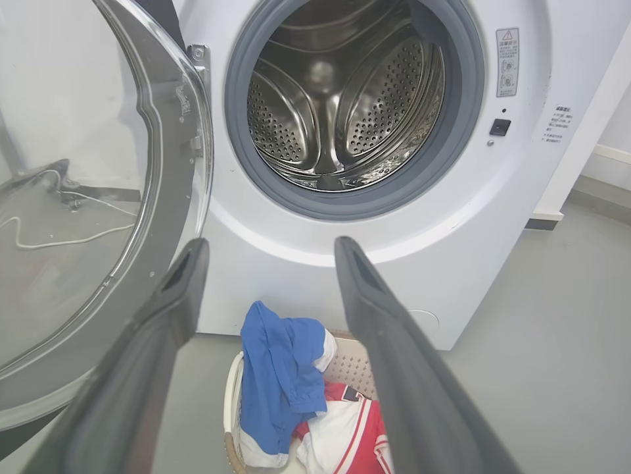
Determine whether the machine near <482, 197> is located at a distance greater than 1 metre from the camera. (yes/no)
No.

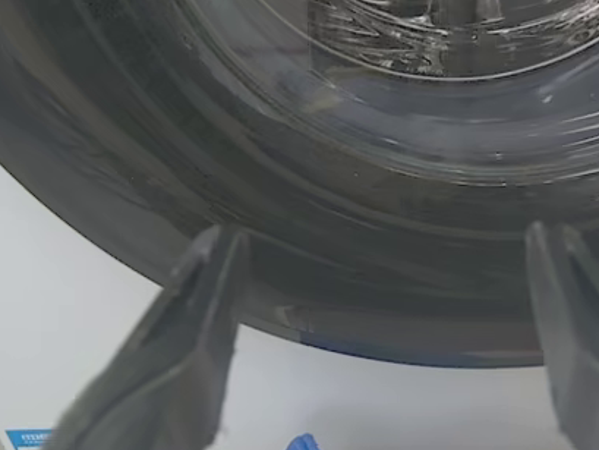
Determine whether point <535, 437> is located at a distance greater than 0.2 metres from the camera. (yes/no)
Yes.

